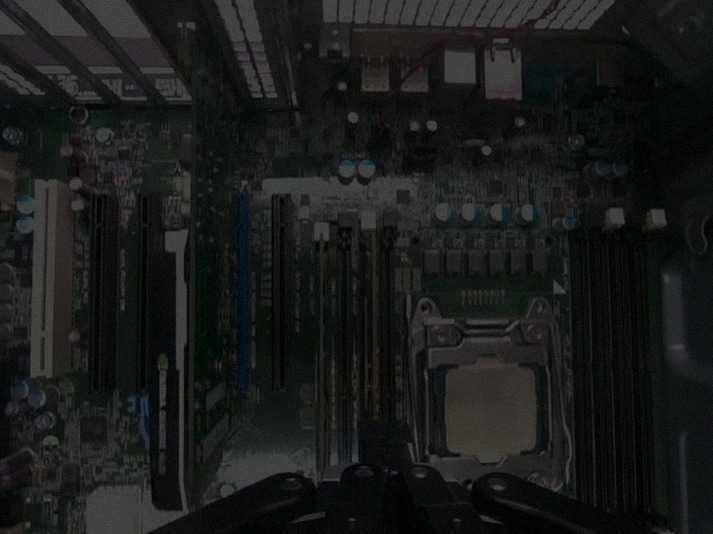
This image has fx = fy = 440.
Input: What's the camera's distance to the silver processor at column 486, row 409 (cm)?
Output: 20.3 centimeters.
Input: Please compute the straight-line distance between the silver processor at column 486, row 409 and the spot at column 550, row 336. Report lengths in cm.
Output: 4.7 centimeters.
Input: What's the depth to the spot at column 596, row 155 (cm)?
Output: 22.1 centimeters.
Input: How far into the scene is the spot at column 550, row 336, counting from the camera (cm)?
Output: 21.1 centimeters.
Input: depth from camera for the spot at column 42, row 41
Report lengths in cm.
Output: 15.5 centimeters.
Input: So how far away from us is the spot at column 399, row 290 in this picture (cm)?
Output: 21.1 centimeters.
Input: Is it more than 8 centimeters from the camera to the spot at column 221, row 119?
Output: Yes.
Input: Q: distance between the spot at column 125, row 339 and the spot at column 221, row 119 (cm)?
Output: 11.1 centimeters.
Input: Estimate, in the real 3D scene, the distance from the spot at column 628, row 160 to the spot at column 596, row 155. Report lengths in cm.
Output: 1.7 centimeters.
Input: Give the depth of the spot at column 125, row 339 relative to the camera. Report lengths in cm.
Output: 20.3 centimeters.
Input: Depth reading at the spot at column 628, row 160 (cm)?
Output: 22.1 centimeters.
